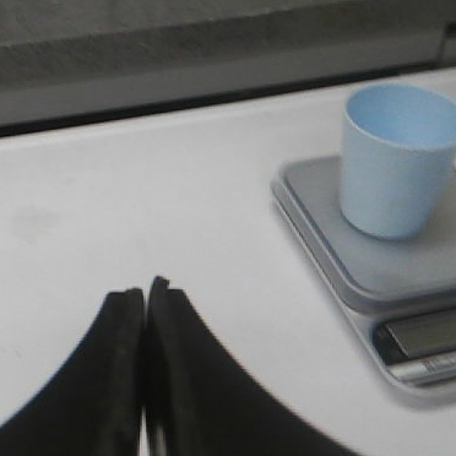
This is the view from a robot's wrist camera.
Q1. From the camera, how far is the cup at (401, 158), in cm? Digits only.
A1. 36.4

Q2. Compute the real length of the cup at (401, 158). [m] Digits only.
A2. 0.105

